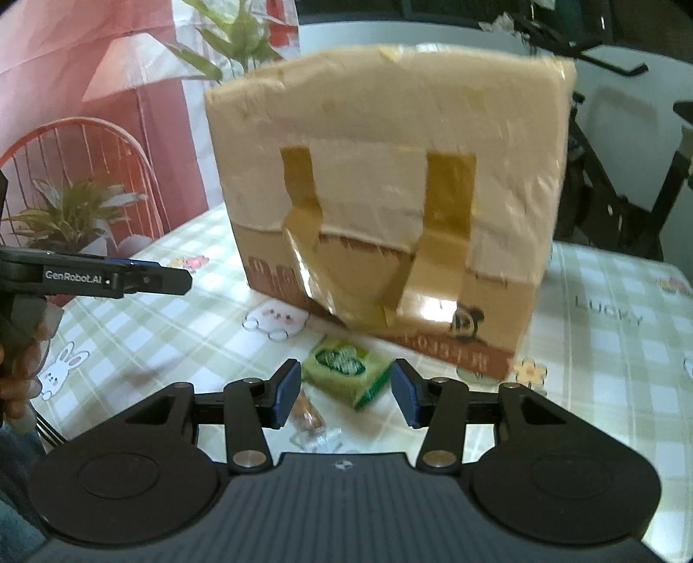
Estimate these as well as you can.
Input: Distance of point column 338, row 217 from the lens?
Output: 9 inches.
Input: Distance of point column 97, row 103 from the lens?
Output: 15 inches.
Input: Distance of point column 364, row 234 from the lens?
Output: 9 inches.
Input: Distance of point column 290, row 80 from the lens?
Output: 7 inches.
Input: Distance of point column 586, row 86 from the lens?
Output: 34 inches.
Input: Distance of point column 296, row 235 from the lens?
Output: 9 inches.
